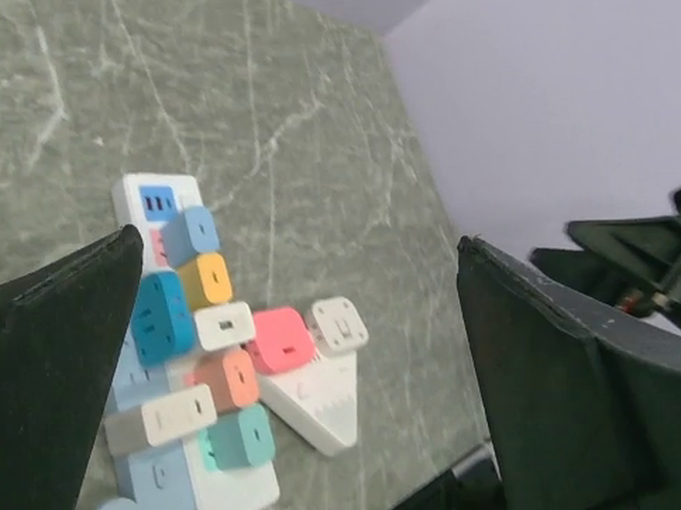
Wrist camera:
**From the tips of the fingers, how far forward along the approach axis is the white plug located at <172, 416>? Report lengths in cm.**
2.9 cm

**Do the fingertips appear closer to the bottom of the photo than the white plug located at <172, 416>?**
No

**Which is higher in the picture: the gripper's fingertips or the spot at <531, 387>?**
The gripper's fingertips

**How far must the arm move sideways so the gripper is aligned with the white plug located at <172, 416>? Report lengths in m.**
Left 0.093 m

